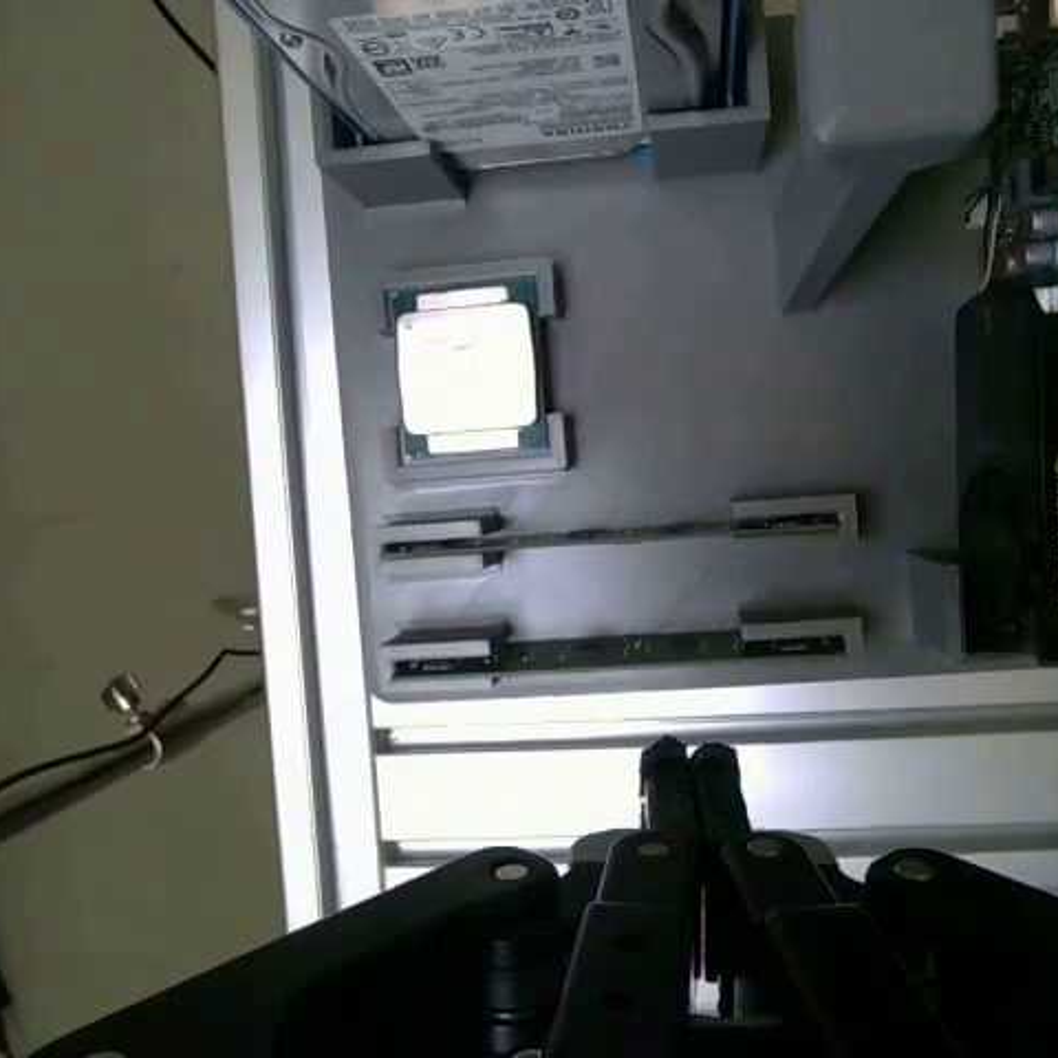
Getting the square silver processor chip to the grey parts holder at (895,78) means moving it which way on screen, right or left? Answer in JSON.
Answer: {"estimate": "right"}
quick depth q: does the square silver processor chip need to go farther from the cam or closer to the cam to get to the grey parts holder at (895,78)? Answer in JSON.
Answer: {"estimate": "closer"}
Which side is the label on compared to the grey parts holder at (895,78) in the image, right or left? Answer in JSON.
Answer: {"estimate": "left"}
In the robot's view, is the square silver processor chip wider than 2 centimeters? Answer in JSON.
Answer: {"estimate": true}
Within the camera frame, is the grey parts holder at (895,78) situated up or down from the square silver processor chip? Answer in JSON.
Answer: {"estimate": "up"}
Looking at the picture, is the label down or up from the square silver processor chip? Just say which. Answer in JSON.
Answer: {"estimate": "up"}
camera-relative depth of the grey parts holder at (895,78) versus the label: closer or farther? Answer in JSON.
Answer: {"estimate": "closer"}
